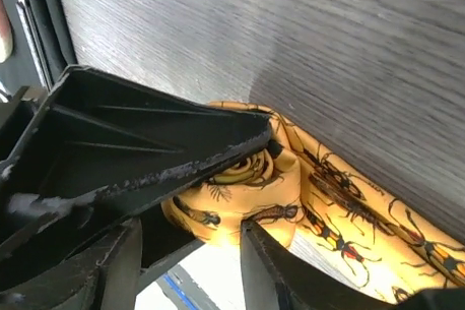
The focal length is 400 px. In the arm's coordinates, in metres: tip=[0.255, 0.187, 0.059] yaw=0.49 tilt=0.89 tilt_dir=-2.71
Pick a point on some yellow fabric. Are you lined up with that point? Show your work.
Yellow fabric: at (293, 187)
Where the gripper would land if it went straight down: (279, 168)
Gap right in the image ≈ 0.017 m
Gap up in the image ≈ 0.010 m, after correcting for the viewing angle (in raw pixels, the point is below the landing spot)
Image right, in the arm's axes = (cos(yaw), sin(yaw)) = (cos(0.49), sin(0.49)) = (0.882, 0.471)
Image up, in the arm's axes = (-sin(yaw), cos(yaw)) = (-0.471, 0.882)
Move = gap right × image right + gap up × image up = 0.017 × (0.882, 0.471) + 0.010 × (-0.471, 0.882) = (0.010, 0.017) m
Target = tip + move = (0.255, 0.187) + (0.010, 0.017) = (0.265, 0.204) m
Distance to move = √(0.010² + 0.017²) = 0.01972 m
Lined up (within 0.02 m)? 0.01972 < 0.02, so yes
